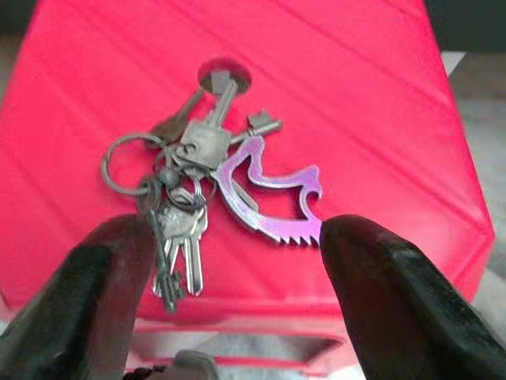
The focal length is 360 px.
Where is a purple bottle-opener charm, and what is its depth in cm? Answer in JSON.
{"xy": [281, 230], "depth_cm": 15.1}
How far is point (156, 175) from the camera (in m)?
0.161
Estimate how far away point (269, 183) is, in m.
0.158
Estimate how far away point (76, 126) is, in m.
0.184
